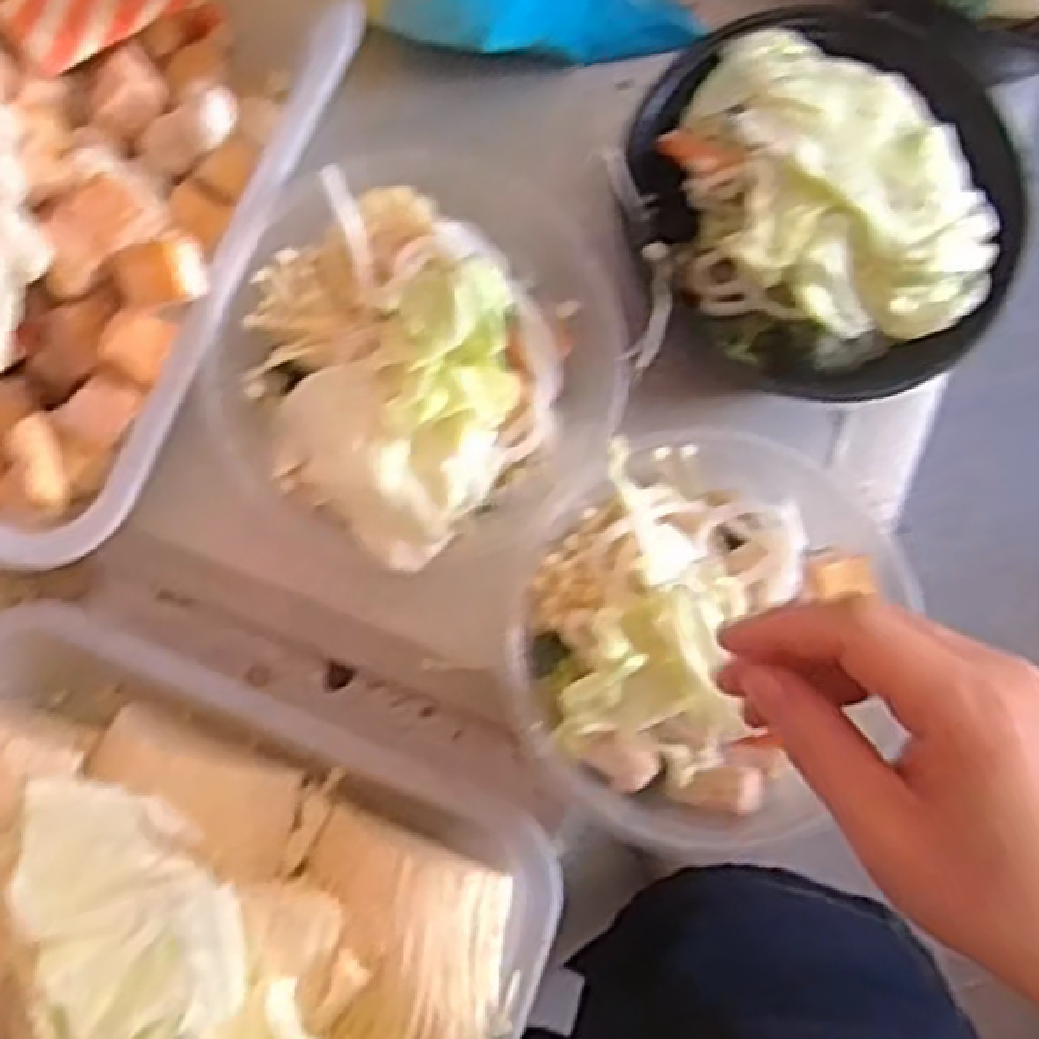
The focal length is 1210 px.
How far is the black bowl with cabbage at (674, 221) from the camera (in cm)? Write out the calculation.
Opposite edges: (622, 206), (1031, 206)
Real size ≈ 17.1 cm
Apparent size = 1031 − 622 = 409 px
Distance = focal length × real size ÷ apparent size = 1210 × 17.1 ÷ 409 = 50.6 cm
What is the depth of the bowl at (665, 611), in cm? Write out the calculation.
Opposite edges: (800, 453), (624, 843)
Real size ≈ 16.7 cm
Apparent size = √((800 − 624)² + (843 − 453)²) = 428 px
Distance = focal length × real size ÷ apparent size = 1210 × 16.7 ÷ 428 = 47.2 cm
